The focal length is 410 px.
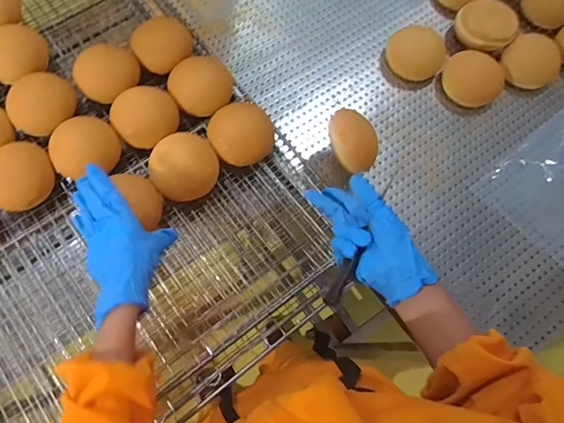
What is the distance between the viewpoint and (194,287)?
1.859 ft

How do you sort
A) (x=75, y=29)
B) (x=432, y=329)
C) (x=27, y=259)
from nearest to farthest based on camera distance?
(x=432, y=329), (x=27, y=259), (x=75, y=29)

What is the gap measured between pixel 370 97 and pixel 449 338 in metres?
0.457

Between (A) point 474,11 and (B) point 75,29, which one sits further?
(A) point 474,11

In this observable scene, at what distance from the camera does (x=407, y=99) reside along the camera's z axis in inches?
29.87

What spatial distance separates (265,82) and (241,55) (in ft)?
0.227

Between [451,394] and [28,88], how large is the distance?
65.4 centimetres

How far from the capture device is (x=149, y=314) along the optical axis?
54.2 cm

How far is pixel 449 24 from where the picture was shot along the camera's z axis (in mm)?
827

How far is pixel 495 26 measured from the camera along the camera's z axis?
0.793m

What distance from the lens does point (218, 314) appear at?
0.560 m

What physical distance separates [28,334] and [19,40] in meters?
0.435

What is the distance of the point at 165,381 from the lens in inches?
20.56

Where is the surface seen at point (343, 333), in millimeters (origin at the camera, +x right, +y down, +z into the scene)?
(180, 375, 1266)

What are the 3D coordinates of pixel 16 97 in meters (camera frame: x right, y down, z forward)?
(-0.387, -0.167, 0.552)

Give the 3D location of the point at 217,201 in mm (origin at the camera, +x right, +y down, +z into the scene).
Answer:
(-100, -14, 605)

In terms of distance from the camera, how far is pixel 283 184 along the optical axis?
63.7 cm

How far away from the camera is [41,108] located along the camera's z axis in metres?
0.564

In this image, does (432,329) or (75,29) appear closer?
(432,329)

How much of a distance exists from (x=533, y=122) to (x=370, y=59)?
299mm

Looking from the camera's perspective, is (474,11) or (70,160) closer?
(70,160)

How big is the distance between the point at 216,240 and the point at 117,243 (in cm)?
18.8

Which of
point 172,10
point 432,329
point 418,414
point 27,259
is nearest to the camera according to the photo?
point 418,414
